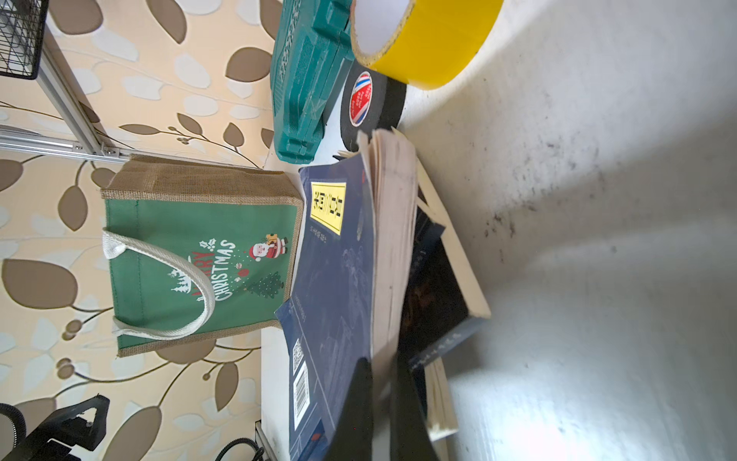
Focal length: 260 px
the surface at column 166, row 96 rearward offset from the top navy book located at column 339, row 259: 43.9 cm.
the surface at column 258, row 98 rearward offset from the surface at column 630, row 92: 52.9 cm.
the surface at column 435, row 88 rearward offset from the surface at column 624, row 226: 8.4 cm.
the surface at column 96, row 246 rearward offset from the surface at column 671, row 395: 60.7 cm.
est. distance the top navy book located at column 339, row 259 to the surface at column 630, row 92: 14.1 cm.
